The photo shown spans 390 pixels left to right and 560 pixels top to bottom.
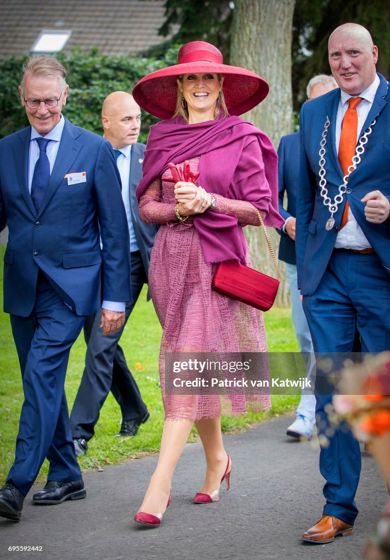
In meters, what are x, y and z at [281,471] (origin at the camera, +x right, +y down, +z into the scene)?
(0.58, 1.28, 5.54)

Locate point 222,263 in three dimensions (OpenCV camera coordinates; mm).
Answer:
(151, -90, 4613)

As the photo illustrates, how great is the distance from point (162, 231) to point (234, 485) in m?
1.70

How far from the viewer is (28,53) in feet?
74.7

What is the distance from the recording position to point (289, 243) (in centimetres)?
672

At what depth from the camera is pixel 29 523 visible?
455 centimetres

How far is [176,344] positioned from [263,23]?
27.6 ft

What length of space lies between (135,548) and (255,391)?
118 cm

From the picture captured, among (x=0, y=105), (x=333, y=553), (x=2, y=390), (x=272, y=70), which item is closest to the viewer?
(x=333, y=553)

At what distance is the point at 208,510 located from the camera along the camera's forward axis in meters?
4.76

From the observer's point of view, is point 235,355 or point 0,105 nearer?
point 235,355

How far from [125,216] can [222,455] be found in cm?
156

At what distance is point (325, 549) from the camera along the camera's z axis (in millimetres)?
4078

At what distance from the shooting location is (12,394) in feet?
26.3

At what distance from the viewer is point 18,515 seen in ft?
14.8

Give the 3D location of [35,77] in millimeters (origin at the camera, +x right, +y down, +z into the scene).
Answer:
(-939, -1189, 4867)

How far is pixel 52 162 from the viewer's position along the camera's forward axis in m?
4.93

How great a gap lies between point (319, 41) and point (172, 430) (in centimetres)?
1357

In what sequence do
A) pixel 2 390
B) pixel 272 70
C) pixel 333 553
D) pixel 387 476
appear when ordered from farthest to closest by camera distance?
pixel 272 70 > pixel 2 390 > pixel 333 553 > pixel 387 476

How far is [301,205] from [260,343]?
846mm

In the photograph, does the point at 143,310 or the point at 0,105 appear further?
the point at 0,105

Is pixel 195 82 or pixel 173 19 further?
pixel 173 19

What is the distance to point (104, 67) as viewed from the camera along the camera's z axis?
46.5 feet
